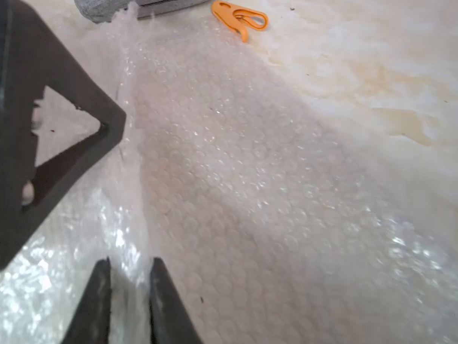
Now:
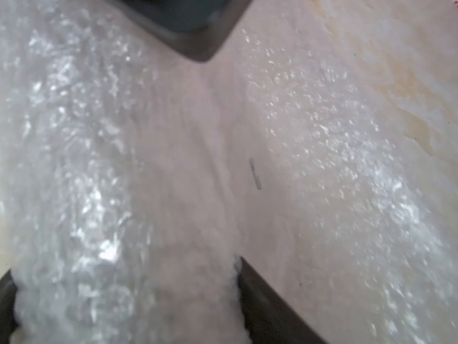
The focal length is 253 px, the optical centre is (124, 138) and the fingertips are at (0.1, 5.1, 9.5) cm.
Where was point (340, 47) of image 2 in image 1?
[289, 74]
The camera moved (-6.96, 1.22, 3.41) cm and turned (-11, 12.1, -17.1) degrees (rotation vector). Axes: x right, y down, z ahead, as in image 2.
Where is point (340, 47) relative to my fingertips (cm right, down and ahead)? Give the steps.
Same point in image 1: (289, 74)
Lens distortion: small
Without the rotation = (289, 74) rotated by (11, -12.1, 17.1) degrees = (244, 72)
Parallax in x = 244 - 340 = -96 px
Pixels from centre = 244 - 124 = 120 px
Depth = (focal length · move right - pixels from centre · move ahead) / parallax = (253 · (-6.96) - 120 · 3.41) / (-96) = (-1760.88 - 409.2) / (-96) = -2170.08 / (-96) = 22.6 cm
Right of the camera ≈ 19.3 cm
Down from the camera ≈ -7.6 cm
From the fingertips = (right, down, depth) - fingertips = (19.3, -7.6, 22.6) - (0.1, 5.1, 9.5) = (19.2, -12.7, 13.1) cm
Between the fingers? no
